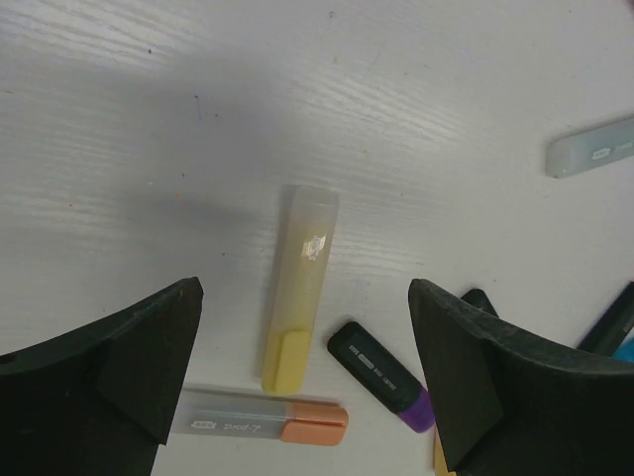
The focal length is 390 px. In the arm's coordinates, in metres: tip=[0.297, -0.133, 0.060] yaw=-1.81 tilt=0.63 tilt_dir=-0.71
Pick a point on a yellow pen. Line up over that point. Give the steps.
Yellow pen: pixel (315, 205)
Spot straight below the gripper: (276, 243)
Offset right in the picture ≈ 0.020 m
Offset up in the picture ≈ 0.018 m
Picture right, in the arm's axes = (cos(yaw), sin(yaw)) = (cos(-1.81), sin(-1.81)) = (-0.237, -0.972)
Picture up, in the arm's axes = (-sin(yaw), cos(yaw)) = (0.972, -0.237)
Move = offset right × picture right + offset up × picture up = 0.020 × (-0.237, -0.972) + 0.018 × (0.972, -0.237) = (0.013, -0.024) m
New position = tip + move = (0.297, -0.133) + (0.013, -0.024) = (0.310, -0.157) m
Length of the move = √(0.013² + (-0.024)²) = 0.027 m
Lined up to begin with (within 0.02 m)? 0.027 ≥ 0.02, so no
